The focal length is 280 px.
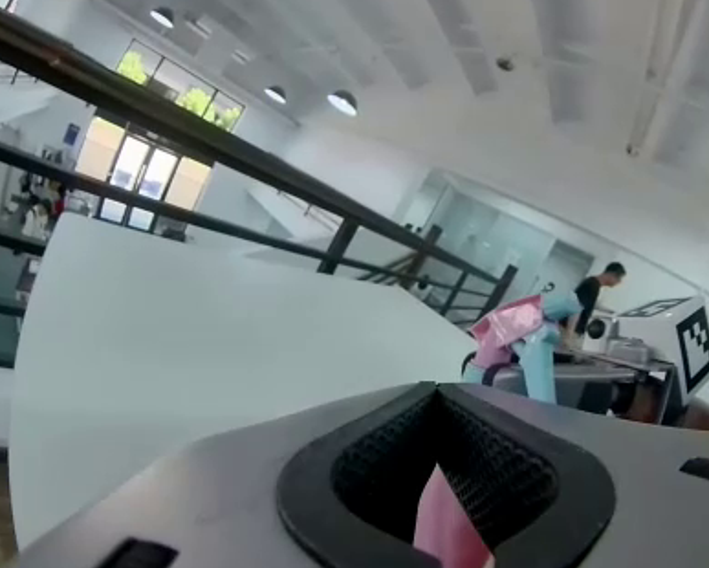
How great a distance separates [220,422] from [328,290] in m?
0.654

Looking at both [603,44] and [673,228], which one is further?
[673,228]

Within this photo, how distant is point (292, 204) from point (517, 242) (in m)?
4.924

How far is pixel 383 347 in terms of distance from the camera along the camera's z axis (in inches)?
31.19

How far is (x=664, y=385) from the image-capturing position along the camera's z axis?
0.111 metres

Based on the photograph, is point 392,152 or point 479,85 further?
point 392,152

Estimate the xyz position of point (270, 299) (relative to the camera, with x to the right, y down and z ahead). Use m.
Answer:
(-0.210, 0.040, 0.709)

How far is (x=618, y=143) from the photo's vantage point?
8.134ft

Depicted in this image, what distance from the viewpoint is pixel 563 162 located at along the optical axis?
3050mm

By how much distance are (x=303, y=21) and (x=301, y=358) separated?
6.076 meters

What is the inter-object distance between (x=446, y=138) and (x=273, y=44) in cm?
451.2

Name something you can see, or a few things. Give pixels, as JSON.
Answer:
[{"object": "spray bottle", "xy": [530, 330]}]

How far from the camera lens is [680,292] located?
6.689 ft

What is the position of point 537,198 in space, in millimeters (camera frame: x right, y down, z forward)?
(2648, -1236, 3323)

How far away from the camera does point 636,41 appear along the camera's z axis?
1135 mm

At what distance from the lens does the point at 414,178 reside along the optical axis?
15.800ft

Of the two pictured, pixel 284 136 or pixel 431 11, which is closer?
pixel 431 11

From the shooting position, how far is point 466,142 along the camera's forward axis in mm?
4054
